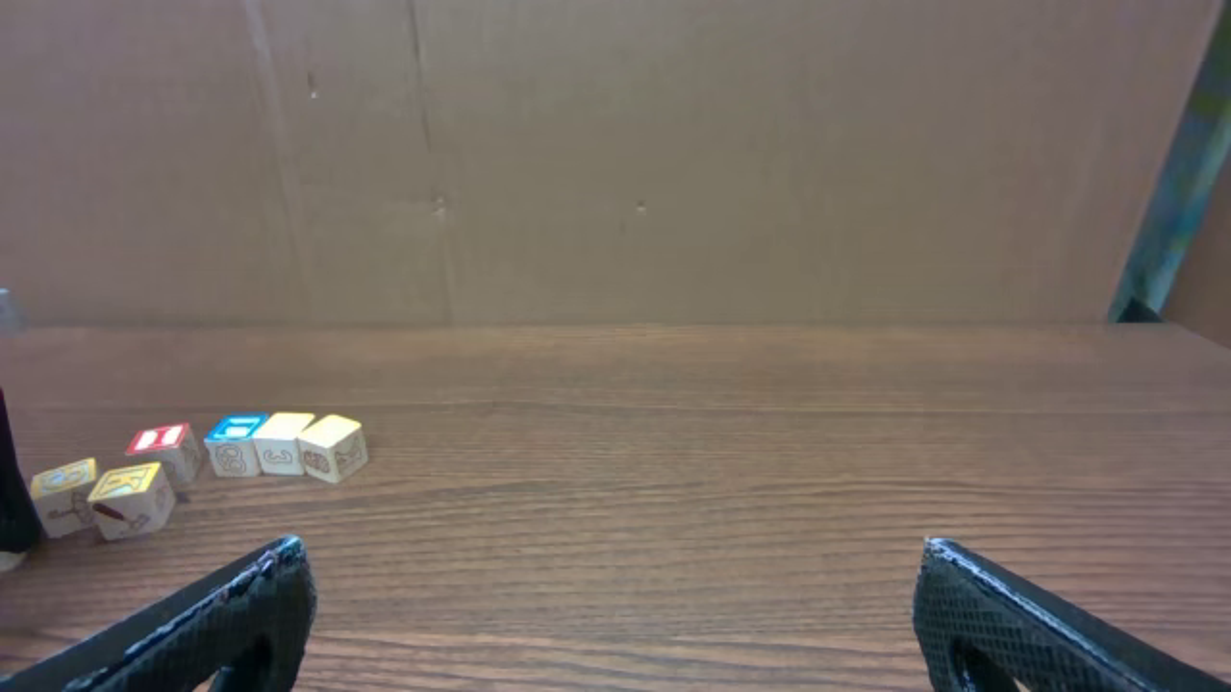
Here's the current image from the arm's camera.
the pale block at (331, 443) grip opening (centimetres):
4
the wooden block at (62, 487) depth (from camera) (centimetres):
36
